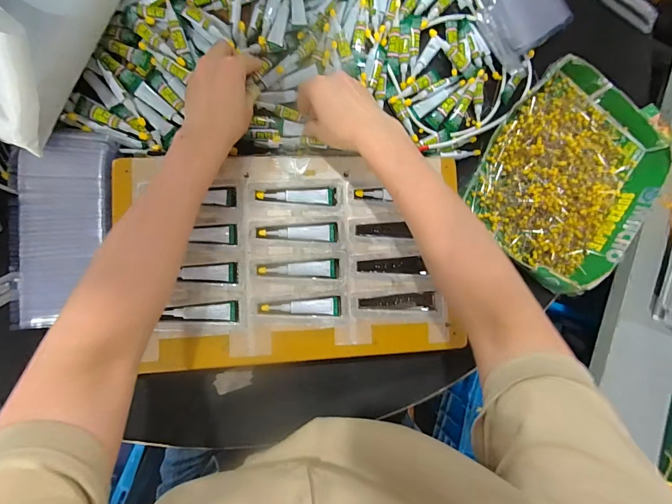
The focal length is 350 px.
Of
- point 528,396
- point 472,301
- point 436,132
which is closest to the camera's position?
point 528,396

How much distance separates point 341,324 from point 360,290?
0.145 ft

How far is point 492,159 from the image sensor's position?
45.8 cm

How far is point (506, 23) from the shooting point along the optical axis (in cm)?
45.1

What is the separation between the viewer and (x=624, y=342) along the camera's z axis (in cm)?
51.7

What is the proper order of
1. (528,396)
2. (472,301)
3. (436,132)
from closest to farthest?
(528,396)
(472,301)
(436,132)

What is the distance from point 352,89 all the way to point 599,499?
0.347 meters

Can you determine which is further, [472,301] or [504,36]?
[504,36]

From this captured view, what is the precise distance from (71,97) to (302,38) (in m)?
0.267

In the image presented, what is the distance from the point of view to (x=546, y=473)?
0.695 feet

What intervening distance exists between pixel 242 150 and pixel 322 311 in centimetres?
21.1

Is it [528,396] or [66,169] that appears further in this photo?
[66,169]

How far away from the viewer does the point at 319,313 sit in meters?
0.395

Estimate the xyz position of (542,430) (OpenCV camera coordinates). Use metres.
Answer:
(0.126, 0.109, 0.221)

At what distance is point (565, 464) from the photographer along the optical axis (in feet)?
0.682

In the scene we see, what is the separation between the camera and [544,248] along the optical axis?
46.0cm

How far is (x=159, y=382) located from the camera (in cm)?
39.4

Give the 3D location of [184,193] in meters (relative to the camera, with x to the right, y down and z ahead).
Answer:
(-0.133, -0.051, 0.306)

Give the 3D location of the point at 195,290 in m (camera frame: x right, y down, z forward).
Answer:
(-0.151, 0.040, 0.375)

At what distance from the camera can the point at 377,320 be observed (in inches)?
15.88

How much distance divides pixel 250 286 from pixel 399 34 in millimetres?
357

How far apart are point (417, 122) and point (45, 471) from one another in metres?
0.459
